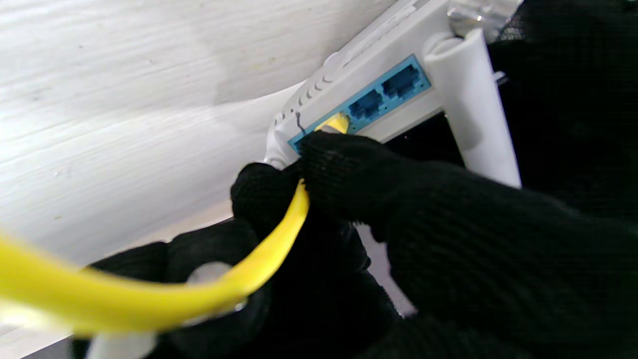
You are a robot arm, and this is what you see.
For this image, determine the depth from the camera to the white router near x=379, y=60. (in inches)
4 inches
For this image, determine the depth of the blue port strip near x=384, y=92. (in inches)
5 inches
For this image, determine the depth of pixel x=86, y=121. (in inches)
5 inches
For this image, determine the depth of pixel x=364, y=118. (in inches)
5 inches
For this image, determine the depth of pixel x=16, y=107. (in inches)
4 inches
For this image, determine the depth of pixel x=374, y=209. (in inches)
3 inches
